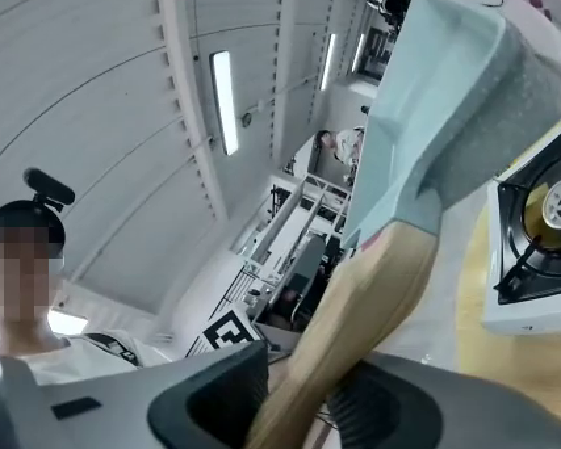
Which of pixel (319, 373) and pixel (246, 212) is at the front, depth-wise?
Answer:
pixel (319, 373)
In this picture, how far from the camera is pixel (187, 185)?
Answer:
258 centimetres
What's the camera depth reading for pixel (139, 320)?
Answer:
251 centimetres
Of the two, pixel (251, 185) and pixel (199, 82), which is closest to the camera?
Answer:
pixel (199, 82)
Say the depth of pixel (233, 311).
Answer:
21 centimetres
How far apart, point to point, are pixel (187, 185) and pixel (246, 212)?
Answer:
170 centimetres
